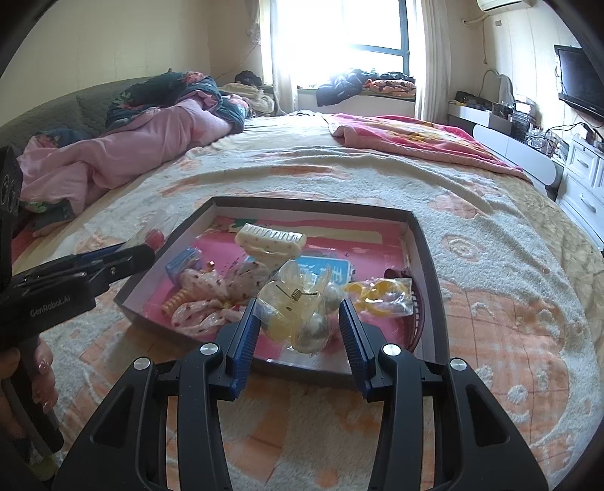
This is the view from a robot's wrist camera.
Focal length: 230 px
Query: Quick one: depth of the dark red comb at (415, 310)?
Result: ~16.4 centimetres
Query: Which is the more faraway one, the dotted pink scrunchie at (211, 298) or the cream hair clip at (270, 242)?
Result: the cream hair clip
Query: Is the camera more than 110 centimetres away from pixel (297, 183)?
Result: no
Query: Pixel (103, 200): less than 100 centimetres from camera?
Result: yes
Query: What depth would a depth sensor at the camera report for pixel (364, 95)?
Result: ~216.7 centimetres
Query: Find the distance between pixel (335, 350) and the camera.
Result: ~17.3 centimetres
